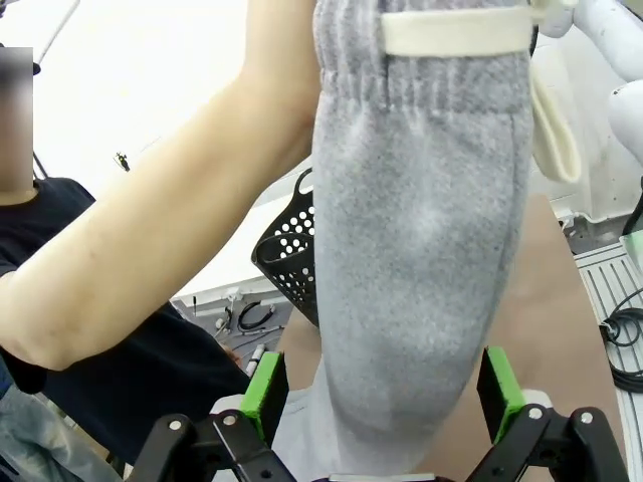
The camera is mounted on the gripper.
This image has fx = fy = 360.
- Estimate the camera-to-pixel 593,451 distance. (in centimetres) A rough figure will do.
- It's roughly 6 cm from the lens.
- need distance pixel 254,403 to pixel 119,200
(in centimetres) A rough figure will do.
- ~13 cm
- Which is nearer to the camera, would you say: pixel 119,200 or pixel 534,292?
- Pixel 119,200, by the look of it.
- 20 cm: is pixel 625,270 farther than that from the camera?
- yes
